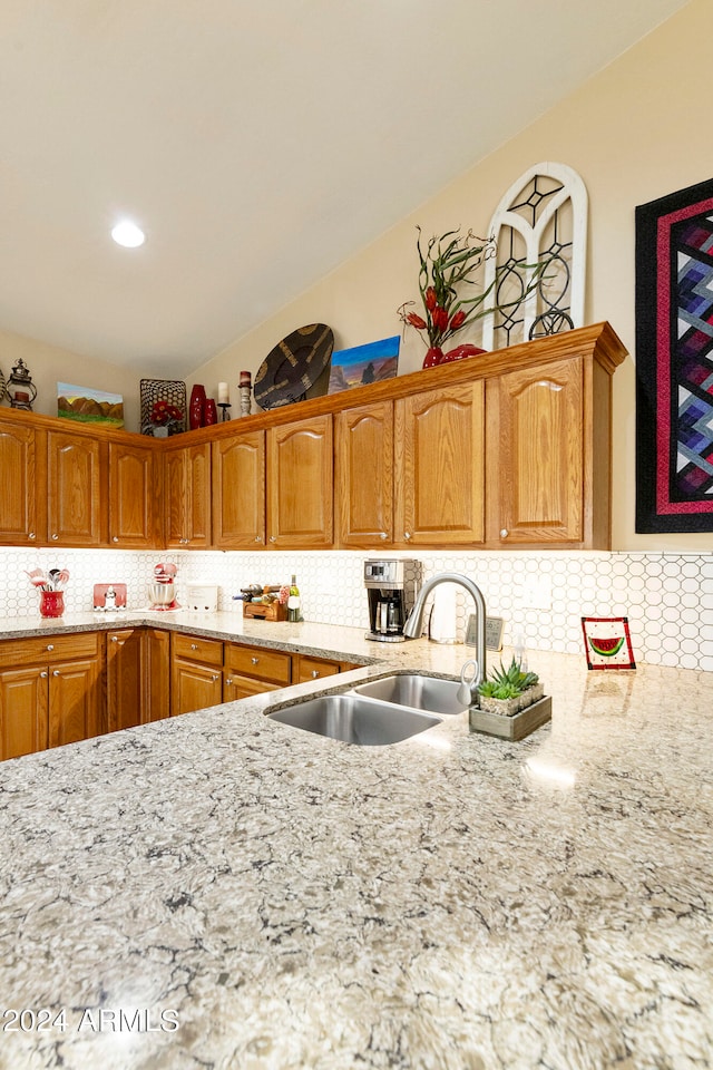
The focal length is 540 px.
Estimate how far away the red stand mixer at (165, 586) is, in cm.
391.6
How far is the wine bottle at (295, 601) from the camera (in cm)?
323.2
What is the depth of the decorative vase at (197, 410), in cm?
383.3
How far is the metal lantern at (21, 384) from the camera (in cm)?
338.9
